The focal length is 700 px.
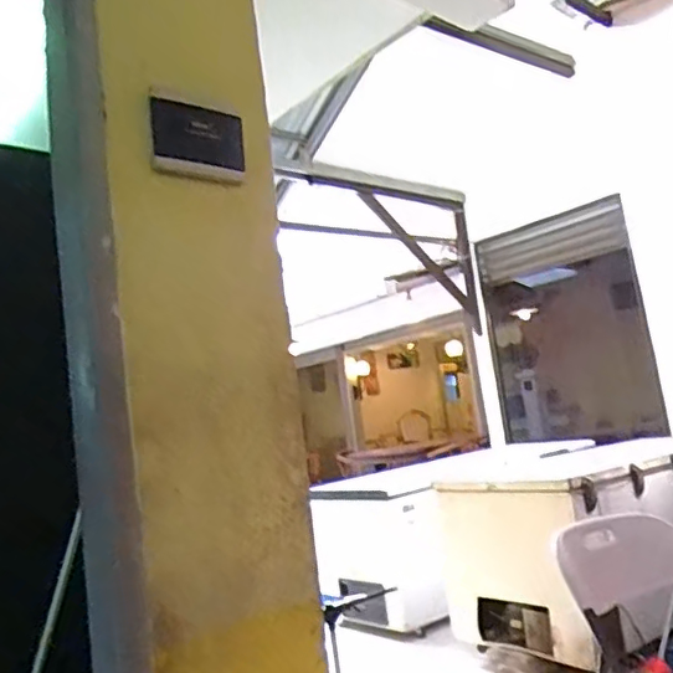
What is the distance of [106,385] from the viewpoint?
4.462 feet

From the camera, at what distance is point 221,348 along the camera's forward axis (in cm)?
151.6

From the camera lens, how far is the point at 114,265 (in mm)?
1362

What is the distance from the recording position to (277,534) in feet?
4.946

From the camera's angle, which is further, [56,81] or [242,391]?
[242,391]

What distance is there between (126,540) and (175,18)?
1063 millimetres

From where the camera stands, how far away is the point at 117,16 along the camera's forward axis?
1.369 m

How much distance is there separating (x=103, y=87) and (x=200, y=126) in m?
0.244

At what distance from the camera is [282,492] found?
60.33 inches

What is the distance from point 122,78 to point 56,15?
0.538ft

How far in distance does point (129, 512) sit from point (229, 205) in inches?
27.10

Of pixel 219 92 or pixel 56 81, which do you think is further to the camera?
pixel 219 92

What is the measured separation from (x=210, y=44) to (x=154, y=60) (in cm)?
15.2

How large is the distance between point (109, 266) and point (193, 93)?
1.469 ft

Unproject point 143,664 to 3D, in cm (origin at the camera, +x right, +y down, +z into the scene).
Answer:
(-34.6, 58.9, 126.1)

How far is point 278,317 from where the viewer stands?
1618 millimetres

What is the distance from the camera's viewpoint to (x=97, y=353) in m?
1.352

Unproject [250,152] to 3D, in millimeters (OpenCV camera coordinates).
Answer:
(-198, -424, 1616)

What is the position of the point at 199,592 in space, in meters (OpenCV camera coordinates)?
(-0.278, 0.520, 1.425)

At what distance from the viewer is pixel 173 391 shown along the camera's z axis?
1.396 metres

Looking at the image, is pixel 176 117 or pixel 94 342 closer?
pixel 94 342
